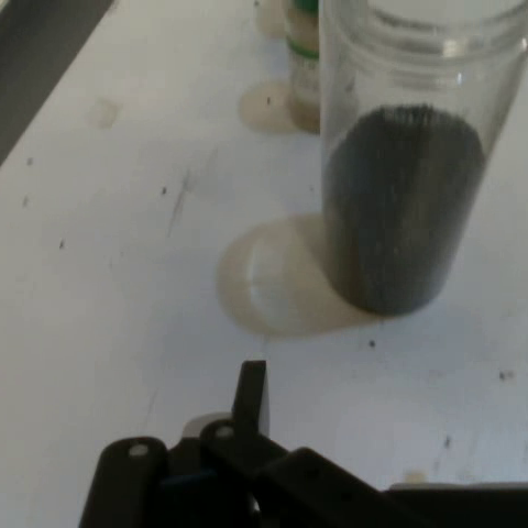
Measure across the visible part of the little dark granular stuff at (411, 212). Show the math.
True size ≈ 6.1 cm
Opposite edges: (323, 181), (461, 230)
Apparent size = √((461 - 323)² + (230 - 181)²) = 146 px
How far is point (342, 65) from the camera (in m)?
0.197
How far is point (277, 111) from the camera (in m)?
0.389
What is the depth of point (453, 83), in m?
0.187
